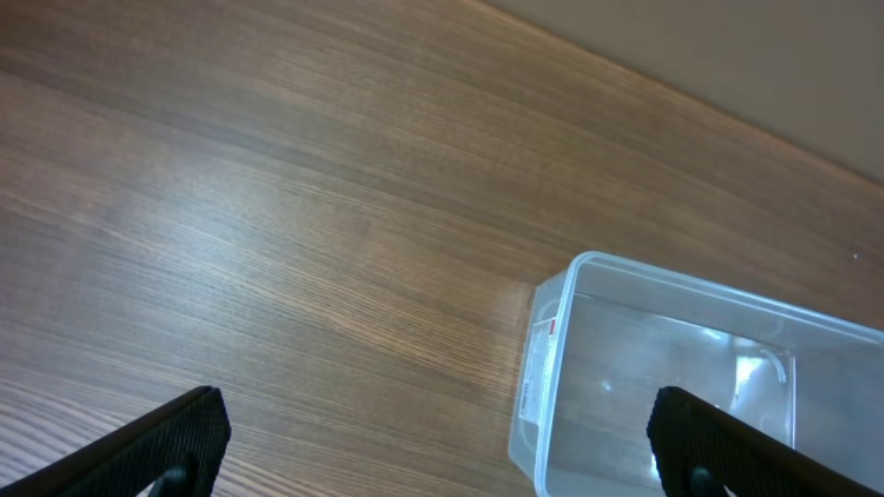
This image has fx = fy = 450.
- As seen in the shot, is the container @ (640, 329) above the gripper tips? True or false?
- True
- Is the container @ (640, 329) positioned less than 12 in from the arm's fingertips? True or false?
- False
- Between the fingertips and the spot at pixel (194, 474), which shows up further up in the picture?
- The fingertips
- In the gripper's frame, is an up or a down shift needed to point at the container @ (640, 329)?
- Down
